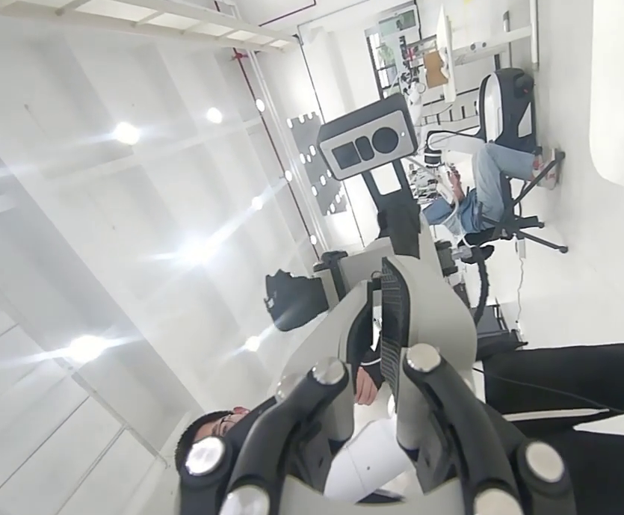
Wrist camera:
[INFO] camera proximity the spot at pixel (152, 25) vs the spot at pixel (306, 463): the spot at pixel (306, 463)
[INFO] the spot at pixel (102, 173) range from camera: 4.9 metres
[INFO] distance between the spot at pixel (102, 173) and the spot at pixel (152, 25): 2.7 metres
